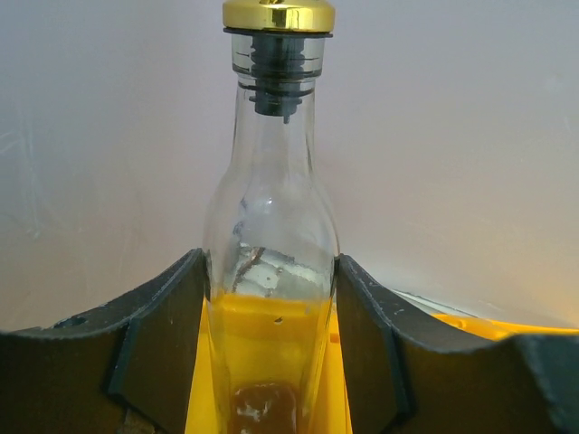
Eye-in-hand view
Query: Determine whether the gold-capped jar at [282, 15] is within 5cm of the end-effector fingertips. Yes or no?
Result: no
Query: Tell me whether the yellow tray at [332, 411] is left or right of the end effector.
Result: Looks like right.
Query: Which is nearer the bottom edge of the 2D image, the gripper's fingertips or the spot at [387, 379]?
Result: The spot at [387, 379] is nearer the bottom of the 2D image than the gripper's fingertips.
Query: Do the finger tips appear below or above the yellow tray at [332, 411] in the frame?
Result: In the frame, the finger tips are above the yellow tray at [332, 411].
